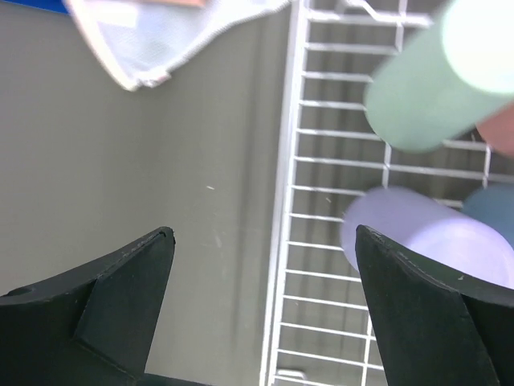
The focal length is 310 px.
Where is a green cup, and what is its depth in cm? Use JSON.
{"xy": [426, 96], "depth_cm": 18.6}
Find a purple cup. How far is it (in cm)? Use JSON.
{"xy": [418, 237], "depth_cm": 15.9}
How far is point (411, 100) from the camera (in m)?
0.202
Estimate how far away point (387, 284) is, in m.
0.109
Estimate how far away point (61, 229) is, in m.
0.379
